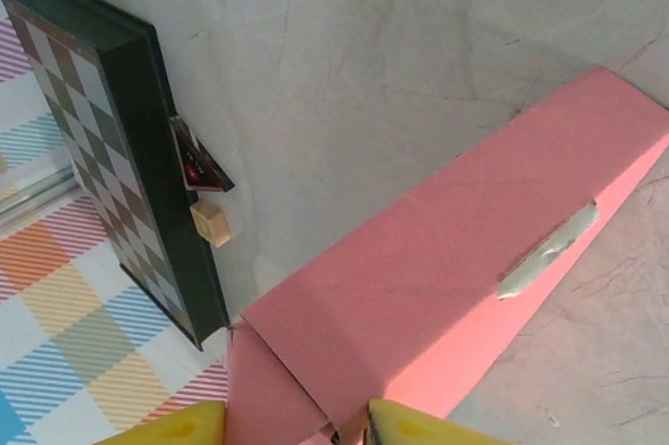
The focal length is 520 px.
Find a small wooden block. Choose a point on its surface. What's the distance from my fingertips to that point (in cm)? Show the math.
Where the fingertips would meet: pixel (296, 427), depth ~ 9.3 cm
Small wooden block: pixel (210, 223), depth ~ 41.9 cm
Forward = object depth - fingertip depth = 41.9 - 9.3 = 32.6 cm
Right of the fingertips ~ -6.4 cm
Down from the fingertips ~ -4.2 cm
Distance = sqrt(forward**2 + right**2 + down**2) = sqrt(32.6**2 + (-6.4)**2 + (-4.2)**2) = 33.5 cm
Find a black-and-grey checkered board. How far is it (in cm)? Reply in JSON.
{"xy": [71, 83], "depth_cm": 40.1}
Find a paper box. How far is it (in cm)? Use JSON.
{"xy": [401, 315], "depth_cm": 10.3}
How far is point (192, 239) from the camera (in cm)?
46.9
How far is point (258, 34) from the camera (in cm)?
25.9
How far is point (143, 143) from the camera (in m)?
0.380
